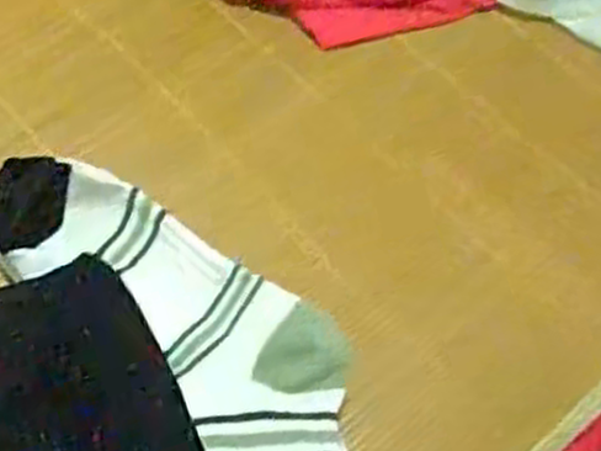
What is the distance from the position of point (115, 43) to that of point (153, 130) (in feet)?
0.201

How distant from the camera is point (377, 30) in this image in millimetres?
565

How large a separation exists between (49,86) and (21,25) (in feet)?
0.161

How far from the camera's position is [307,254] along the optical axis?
50.6 cm

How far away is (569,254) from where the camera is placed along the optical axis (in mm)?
522

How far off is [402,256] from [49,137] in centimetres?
19.8

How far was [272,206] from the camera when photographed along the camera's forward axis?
0.518 m

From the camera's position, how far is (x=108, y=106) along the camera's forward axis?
52.9 cm

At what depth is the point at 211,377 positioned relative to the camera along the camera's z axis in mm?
457

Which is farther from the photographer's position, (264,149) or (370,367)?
(264,149)

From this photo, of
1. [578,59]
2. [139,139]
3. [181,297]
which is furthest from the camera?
[578,59]

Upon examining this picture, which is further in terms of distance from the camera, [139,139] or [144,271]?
[139,139]

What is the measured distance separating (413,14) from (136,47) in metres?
0.160

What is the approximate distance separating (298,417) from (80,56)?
24.1 cm

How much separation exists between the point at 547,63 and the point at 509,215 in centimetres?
10.0

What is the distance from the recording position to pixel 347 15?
0.564m

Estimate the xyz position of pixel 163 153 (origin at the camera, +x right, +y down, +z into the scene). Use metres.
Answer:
(-0.074, -0.039, 0.522)

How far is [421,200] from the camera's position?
528 millimetres

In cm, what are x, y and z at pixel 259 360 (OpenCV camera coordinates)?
(-2.0, 6.4, 46.0)

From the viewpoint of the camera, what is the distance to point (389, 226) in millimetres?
519

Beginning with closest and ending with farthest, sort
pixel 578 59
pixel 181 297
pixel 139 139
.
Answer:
pixel 181 297 < pixel 139 139 < pixel 578 59

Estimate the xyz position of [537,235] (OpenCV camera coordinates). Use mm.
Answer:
(122, 6, 526)

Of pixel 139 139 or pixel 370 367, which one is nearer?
pixel 370 367
